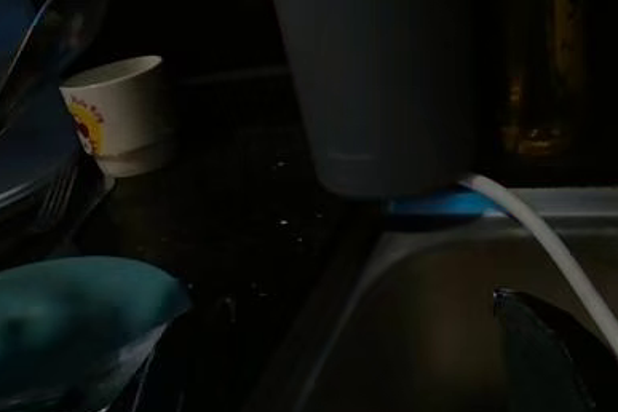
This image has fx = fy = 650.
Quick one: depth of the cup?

about 19.7 inches

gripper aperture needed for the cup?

about 2.9 inches

